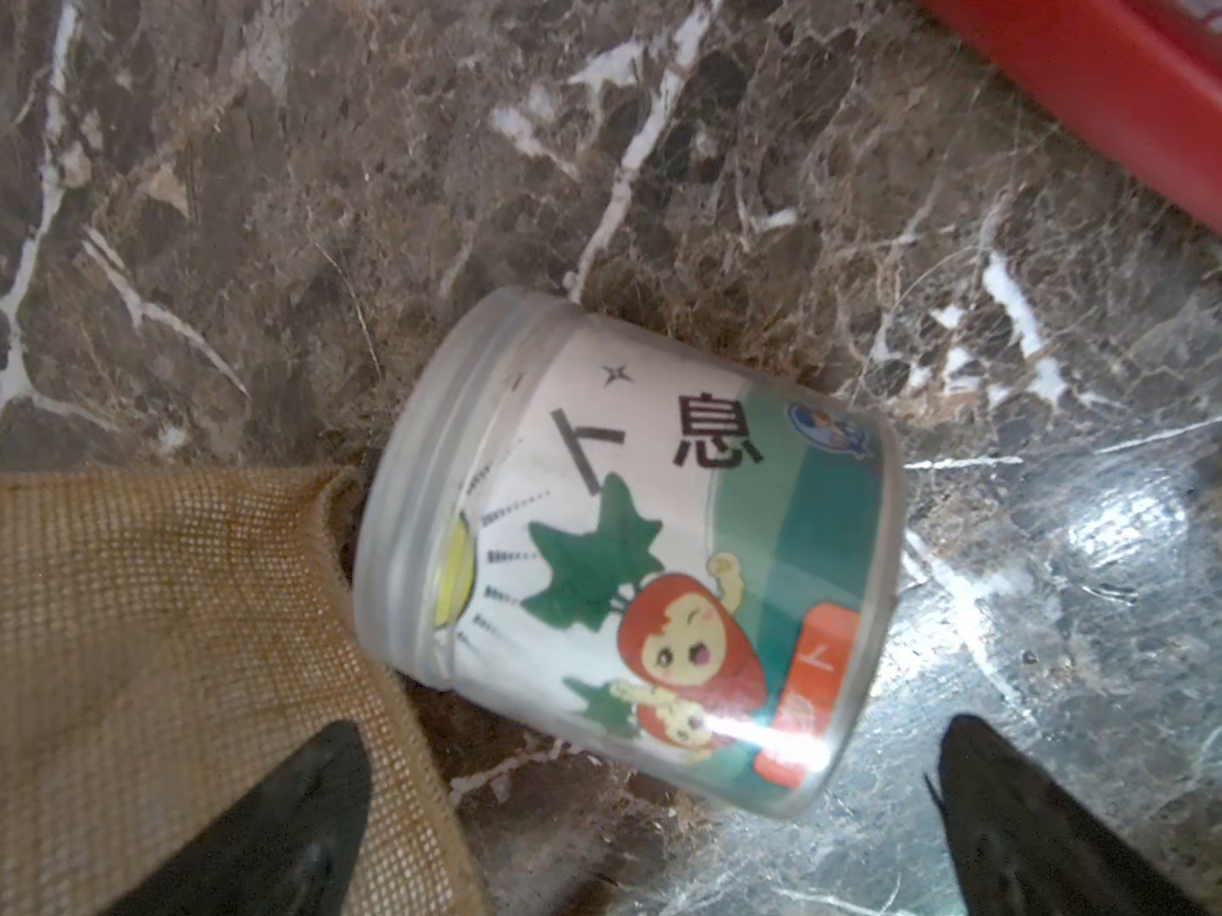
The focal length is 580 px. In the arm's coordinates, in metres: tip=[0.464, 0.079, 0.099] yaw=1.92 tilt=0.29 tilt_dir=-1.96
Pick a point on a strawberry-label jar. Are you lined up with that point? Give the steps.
Strawberry-label jar: pixel (634, 548)
Spot straight below the gripper: (663, 725)
Gap right in the picture ≈ -0.006 m
Gap up in the picture ≈ 0.028 m
Picture right, in the arm's axes = (cos(yaw), sin(yaw)) = (cos(1.92), sin(1.92)) = (-0.342, 0.940)
Picture up, in the arm's axes = (-sin(yaw), cos(yaw)) = (-0.940, -0.342)
Move = gap right × picture right + gap up × picture up = -0.006 × (-0.342, 0.940) + 0.028 × (-0.940, -0.342) = (-0.024, -0.015) m
Target = tip + move = (0.464, 0.079) + (-0.024, -0.015) = (0.440, 0.064) m
Distance to move = √((-0.024)² + (-0.015)²) = 0.028 m
Lined up (within 0.02 m)? 0.028 ≥ 0.02, so no
